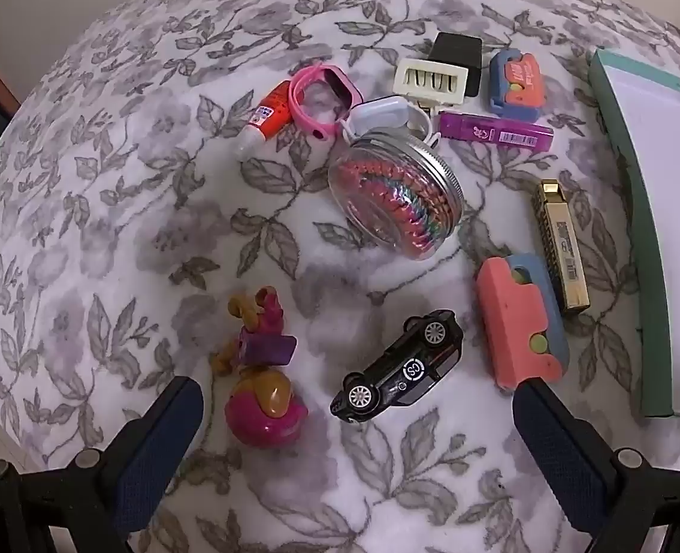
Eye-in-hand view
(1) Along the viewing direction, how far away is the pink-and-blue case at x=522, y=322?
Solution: ~168 millimeters
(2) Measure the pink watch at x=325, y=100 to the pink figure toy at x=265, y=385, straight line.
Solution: ~218 millimeters
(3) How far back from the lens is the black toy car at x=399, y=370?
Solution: ~161 millimeters
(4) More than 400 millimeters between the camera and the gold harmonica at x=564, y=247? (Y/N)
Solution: N
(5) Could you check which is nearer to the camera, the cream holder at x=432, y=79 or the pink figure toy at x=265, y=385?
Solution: the pink figure toy
